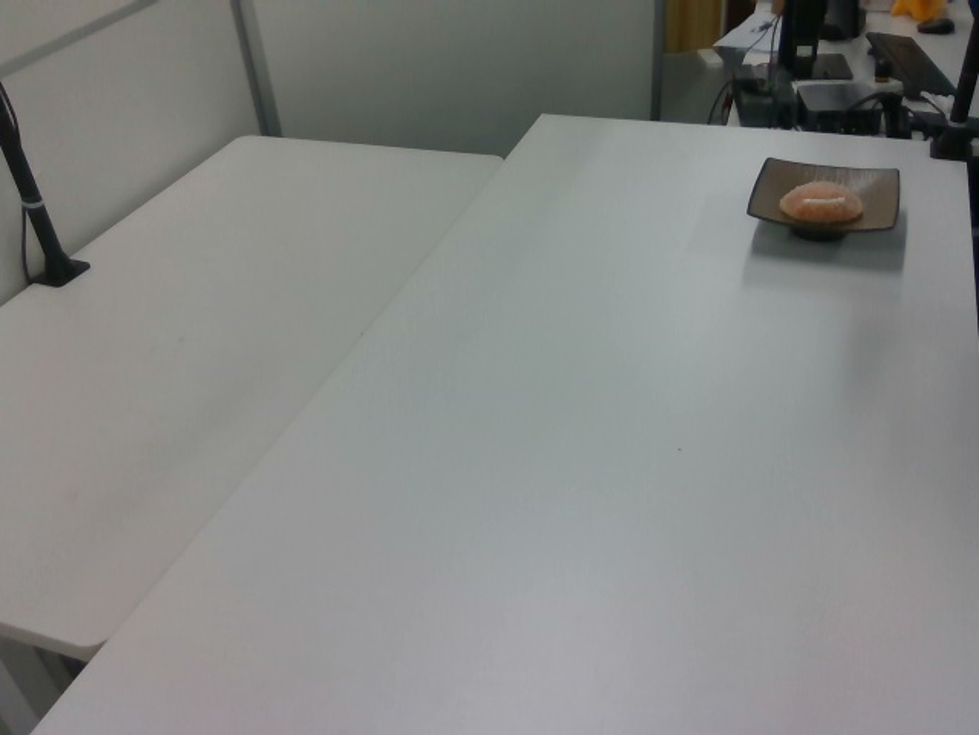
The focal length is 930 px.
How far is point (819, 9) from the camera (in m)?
1.027
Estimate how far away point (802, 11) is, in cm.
103.3
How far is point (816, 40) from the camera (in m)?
1.040
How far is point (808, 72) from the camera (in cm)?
107.5
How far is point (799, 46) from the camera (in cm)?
107.1
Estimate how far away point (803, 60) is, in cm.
107.0
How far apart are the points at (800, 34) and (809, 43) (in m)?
0.016
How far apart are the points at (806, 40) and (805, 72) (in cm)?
4.3
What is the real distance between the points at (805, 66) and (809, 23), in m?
0.047
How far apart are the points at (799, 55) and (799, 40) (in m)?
0.026
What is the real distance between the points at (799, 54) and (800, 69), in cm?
1.7
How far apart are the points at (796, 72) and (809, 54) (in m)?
0.027
